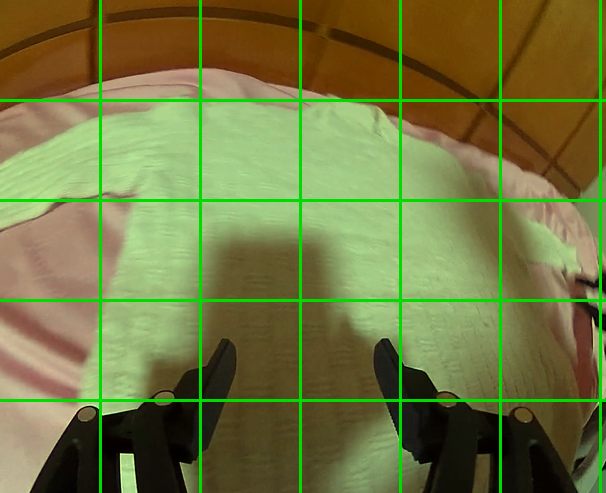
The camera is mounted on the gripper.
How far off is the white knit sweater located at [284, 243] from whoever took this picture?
20.5 centimetres or so.
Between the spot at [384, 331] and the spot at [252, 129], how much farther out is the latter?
The gap is 10.4 centimetres.
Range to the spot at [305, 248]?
Approximately 20.7 centimetres.
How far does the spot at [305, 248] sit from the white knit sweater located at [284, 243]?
The distance is about 1.5 centimetres.
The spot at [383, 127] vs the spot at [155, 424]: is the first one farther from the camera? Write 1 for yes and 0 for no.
1
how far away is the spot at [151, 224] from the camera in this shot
The spot at [151, 224] sits about 18.3 centimetres away.
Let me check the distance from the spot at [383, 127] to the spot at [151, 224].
The distance is about 34.5 centimetres.
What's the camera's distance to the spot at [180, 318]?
The spot at [180, 318] sits about 14.9 centimetres away.
